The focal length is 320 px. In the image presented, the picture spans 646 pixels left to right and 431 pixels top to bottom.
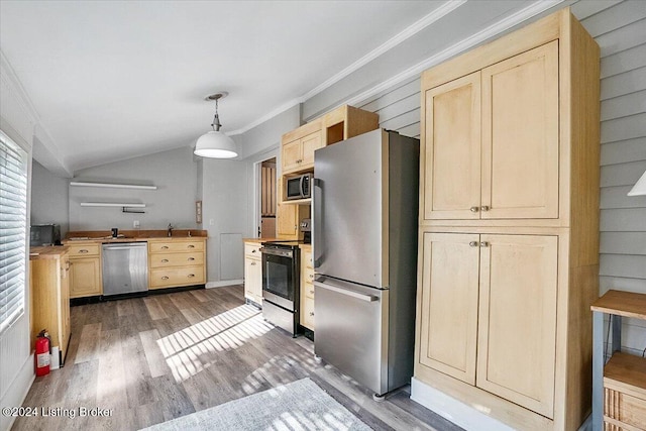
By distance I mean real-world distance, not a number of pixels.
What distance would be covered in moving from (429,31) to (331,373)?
9.32 feet

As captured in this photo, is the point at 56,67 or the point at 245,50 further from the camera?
the point at 245,50

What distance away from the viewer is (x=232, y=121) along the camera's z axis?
195 inches

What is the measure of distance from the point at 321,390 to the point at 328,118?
2.35m

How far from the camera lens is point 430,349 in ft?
6.74

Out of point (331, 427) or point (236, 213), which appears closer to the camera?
point (331, 427)

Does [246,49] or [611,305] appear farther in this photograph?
[246,49]

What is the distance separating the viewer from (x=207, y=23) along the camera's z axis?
2.04m

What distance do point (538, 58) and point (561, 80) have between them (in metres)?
0.18

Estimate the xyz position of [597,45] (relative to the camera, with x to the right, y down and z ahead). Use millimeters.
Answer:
(1453, -899, 1692)

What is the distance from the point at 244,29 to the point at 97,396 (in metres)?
2.76

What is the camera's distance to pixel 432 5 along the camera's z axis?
2377 mm

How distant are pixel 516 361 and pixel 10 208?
10.6 ft

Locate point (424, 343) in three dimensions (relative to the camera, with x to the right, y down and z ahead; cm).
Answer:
(67, 84, 209)

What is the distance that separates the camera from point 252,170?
6117 millimetres

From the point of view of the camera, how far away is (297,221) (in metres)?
4.01

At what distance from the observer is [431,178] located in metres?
2.08

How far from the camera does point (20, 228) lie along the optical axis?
2.29m

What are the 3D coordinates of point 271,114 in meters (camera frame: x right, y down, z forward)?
(-0.78, -1.52, 4.79)

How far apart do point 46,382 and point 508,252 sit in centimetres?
332

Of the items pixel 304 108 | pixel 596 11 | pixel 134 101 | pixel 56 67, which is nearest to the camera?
pixel 596 11

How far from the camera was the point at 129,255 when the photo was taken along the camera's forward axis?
5.03 meters

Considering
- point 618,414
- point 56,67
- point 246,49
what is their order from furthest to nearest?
point 246,49 → point 56,67 → point 618,414
